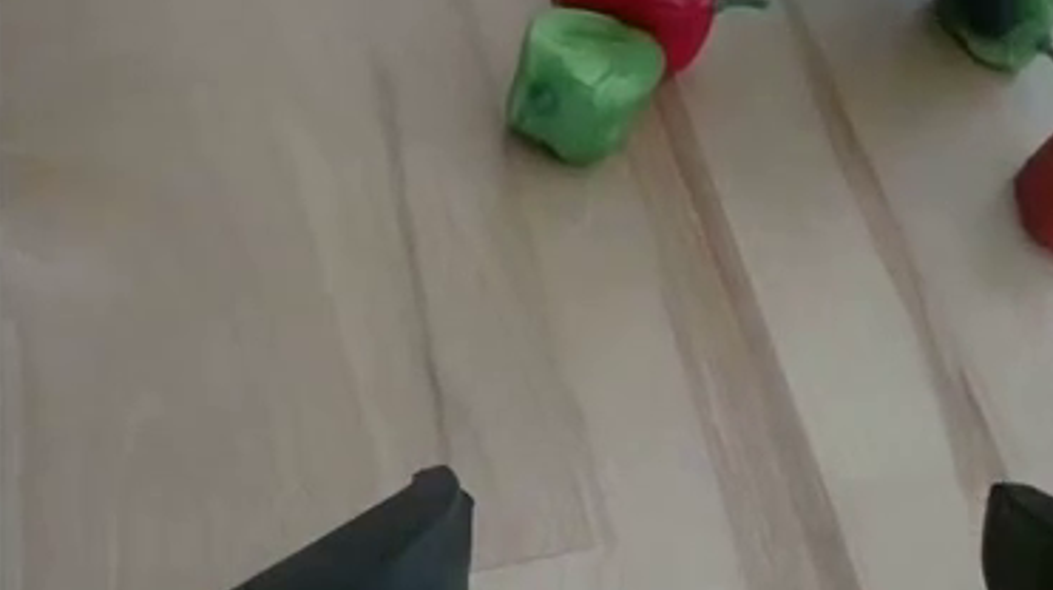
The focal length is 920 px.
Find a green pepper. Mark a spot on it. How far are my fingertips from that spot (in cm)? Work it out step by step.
Where the fingertips would meet: pixel (745, 511), depth ~ 10.9 cm
Green pepper: pixel (588, 60), depth ~ 18.8 cm
Forward = object depth - fingertip depth = 18.8 - 10.9 = 7.9 cm
Right of the fingertips ~ -2.4 cm
Down from the fingertips ~ -7.9 cm
Straight-line distance = sqrt(forward**2 + right**2 + down**2) = sqrt(7.9**2 + (-2.4)**2 + (-7.9)**2) = 11.4 cm
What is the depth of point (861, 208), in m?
0.227
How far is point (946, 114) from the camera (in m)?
0.256
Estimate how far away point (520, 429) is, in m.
0.171
